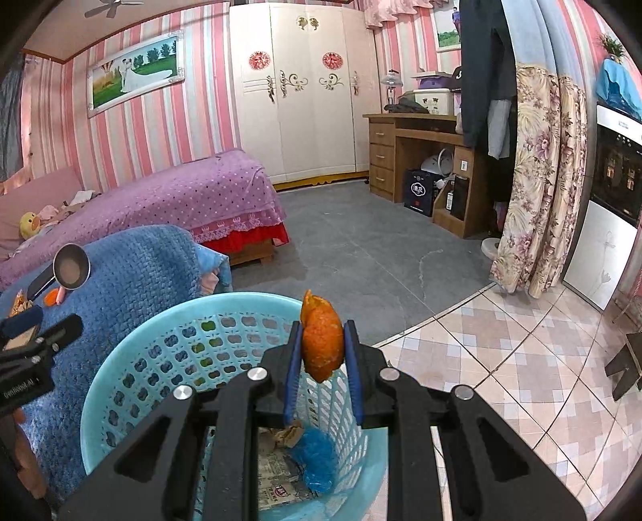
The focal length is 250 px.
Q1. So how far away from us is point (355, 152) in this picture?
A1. Relative to the camera, point (355, 152) sits at a depth of 2.51 metres.

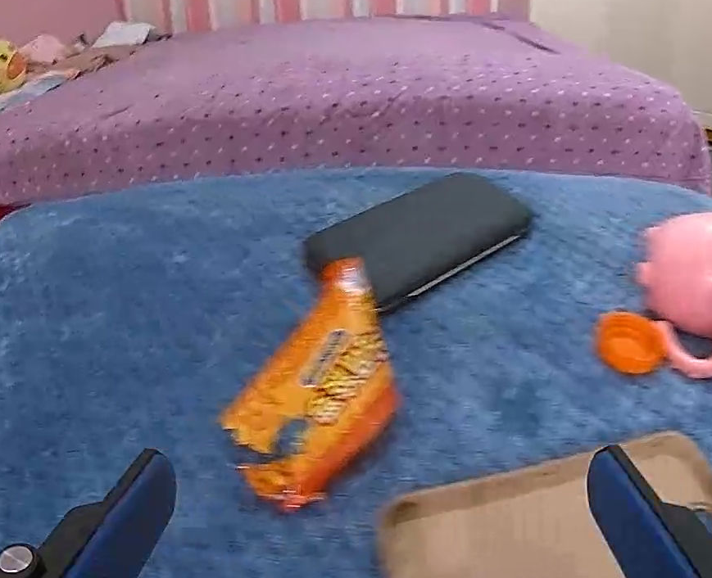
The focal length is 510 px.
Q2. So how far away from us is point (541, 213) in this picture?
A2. Relative to the camera, point (541, 213) sits at a depth of 0.36 metres.

